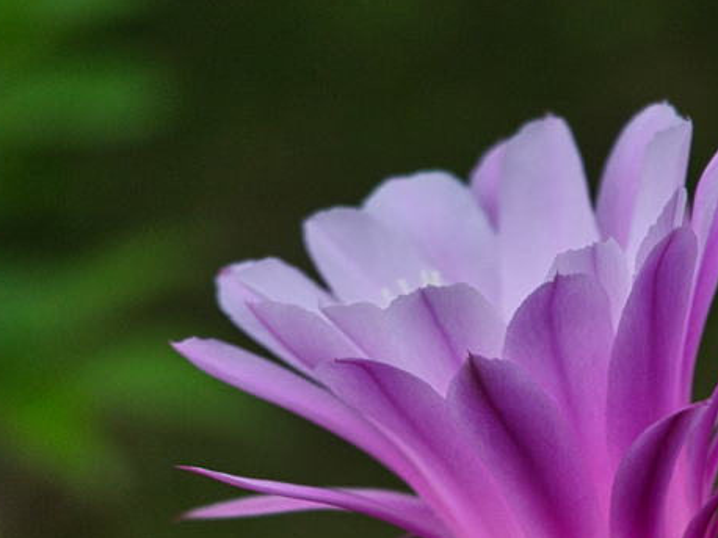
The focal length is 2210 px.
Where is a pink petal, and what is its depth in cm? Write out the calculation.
Location: (348, 501)
Endpoints: (185, 468), (452, 535)
Size in the image = √((452 - 185)² + (535 - 468)²) = 275 px
True size ≈ 3.2 cm
Depth = focal length × true size / size in the image = 2210 × 3.2 / 275 = 25.7 cm
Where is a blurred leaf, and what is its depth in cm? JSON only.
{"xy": [66, 105], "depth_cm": 57.6}
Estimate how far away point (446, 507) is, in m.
0.255
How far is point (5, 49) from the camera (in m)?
0.564
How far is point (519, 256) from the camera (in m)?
0.268
